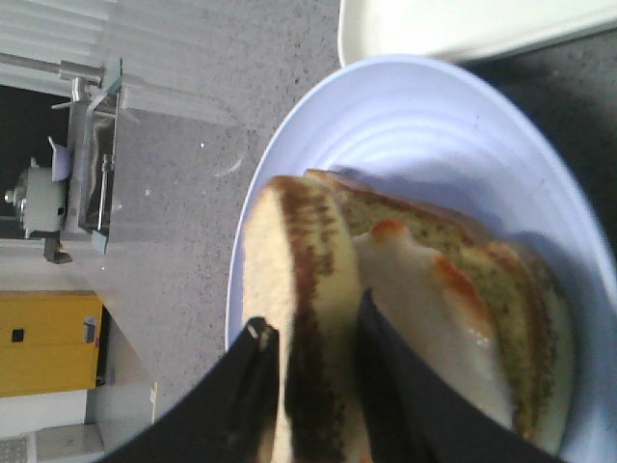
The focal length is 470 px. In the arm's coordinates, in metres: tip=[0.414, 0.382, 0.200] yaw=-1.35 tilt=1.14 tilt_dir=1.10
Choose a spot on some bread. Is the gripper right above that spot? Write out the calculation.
Bread: pixel (289, 251)
Going straight down, the gripper lands at: (427, 348)
Gap right in the image ≈ 0.003 m
Gap up in the image ≈ 0.023 m
Image right, in the arm's axes = (cos(yaw), sin(yaw)) = (cos(-1.35), sin(-1.35)) = (0.219, -0.976)
Image up, in the arm's axes = (-sin(yaw), cos(yaw)) = (0.976, 0.219)
Move = gap right × image right + gap up × image up = 0.003 × (0.219, -0.976) + 0.023 × (0.976, 0.219) = (0.023, 0.002) m
New position = tip + move = (0.414, 0.382) + (0.023, 0.002) = (0.437, 0.384) m
Distance to move = √(0.023² + 0.002²) = 0.023 m
Lined up (within 0.02 m)? 0.023 ≥ 0.02, so no
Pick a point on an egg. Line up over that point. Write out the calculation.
Egg: pixel (424, 299)
Going straight down, the gripper lands at: (427, 348)
Gap right in the image ≈ 0.000 m
Gap up in the image ≈ 0.013 m
Image right, in the arm's axes = (cos(yaw), sin(yaw)) = (cos(-1.35), sin(-1.35)) = (0.219, -0.976)
Image up, in the arm's axes = (-sin(yaw), cos(yaw)) = (0.976, 0.219)
Move = gap right × image right + gap up × image up = 0.000 × (0.219, -0.976) + 0.013 × (0.976, 0.219) = (0.013, 0.003) m
New position = tip + move = (0.414, 0.382) + (0.013, 0.003) = (0.427, 0.385) m
Distance to move = √(0.013² + 0.003²) = 0.013 m
Lined up already (within 0.02 m)? 0.013 < 0.02, so yes
